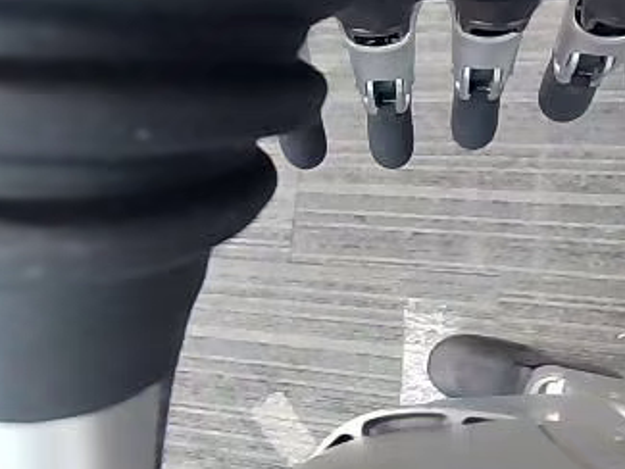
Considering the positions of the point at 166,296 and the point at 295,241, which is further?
the point at 295,241

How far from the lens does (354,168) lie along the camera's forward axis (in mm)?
646

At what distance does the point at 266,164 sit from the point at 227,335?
634mm

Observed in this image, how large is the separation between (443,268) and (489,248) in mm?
52

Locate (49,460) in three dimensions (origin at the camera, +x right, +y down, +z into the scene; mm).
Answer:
(-28, 24, 66)

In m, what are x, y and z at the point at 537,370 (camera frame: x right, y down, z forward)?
(0.216, 0.130, 0.554)

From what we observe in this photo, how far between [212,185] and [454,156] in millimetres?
582

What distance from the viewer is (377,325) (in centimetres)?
63.1

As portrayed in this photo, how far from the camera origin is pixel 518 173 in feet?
1.948

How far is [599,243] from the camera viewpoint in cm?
56.9

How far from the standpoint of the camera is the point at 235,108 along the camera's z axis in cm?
5.6

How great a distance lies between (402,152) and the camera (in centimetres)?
22.6

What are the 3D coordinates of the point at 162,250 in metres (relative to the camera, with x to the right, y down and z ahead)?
(-0.014, 0.001, 0.056)

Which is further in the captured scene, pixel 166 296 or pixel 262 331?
pixel 262 331

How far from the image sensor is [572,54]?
167 mm

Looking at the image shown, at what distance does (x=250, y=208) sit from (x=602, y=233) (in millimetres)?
585

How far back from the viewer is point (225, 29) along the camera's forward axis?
0.054 m

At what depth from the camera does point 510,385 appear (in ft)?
1.899

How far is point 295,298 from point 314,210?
102 millimetres

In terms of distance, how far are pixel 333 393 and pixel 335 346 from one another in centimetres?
5.0
